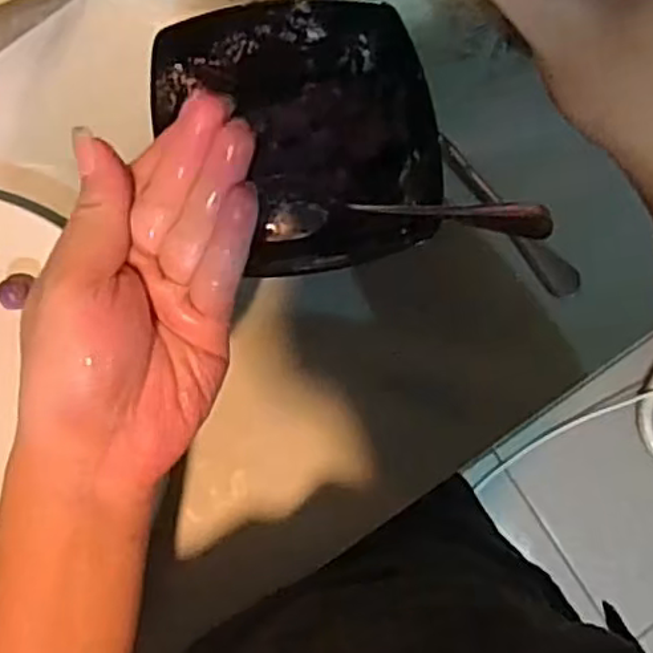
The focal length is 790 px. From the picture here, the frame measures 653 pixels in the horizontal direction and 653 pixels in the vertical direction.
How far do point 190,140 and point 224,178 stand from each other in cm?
1.7

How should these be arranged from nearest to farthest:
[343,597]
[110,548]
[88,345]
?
1. [88,345]
2. [110,548]
3. [343,597]

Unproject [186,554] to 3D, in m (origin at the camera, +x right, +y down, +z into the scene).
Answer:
(-0.076, 0.122, 0.426)

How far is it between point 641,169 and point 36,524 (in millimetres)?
254

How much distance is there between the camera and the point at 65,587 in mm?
287

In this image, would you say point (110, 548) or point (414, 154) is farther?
point (414, 154)

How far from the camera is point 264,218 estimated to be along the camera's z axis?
1.452ft

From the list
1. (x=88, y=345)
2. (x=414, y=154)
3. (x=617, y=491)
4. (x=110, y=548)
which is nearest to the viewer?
(x=88, y=345)

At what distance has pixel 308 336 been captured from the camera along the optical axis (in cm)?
48.4

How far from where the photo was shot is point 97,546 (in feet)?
0.944

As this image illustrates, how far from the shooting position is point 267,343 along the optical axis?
1.478ft

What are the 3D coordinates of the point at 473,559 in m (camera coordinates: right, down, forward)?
(0.080, 0.128, 0.446)

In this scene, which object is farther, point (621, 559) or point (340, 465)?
point (621, 559)

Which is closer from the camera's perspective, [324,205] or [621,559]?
[324,205]

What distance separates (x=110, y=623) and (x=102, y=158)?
17.4 centimetres

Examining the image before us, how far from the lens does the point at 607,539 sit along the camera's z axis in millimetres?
1337

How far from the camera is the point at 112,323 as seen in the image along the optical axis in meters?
0.268

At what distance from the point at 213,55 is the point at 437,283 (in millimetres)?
187

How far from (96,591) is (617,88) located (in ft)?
0.855

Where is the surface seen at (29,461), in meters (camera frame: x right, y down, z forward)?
(-0.105, 0.048, 0.275)

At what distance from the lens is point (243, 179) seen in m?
0.265

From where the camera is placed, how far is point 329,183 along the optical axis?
1.412ft

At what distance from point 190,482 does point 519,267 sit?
0.229 meters
